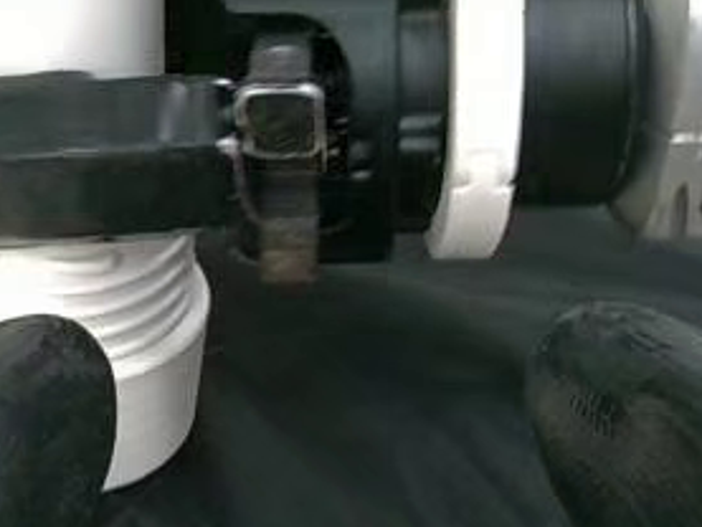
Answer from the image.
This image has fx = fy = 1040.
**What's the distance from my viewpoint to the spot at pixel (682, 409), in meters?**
0.077 meters.

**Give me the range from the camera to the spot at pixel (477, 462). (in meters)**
0.222 meters.

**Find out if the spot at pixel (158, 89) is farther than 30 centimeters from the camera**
No.

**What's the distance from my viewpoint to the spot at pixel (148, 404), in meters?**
0.185 meters.

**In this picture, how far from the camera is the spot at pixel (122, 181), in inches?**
5.6 inches.

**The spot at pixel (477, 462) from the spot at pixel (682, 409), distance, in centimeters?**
14.8 centimeters.

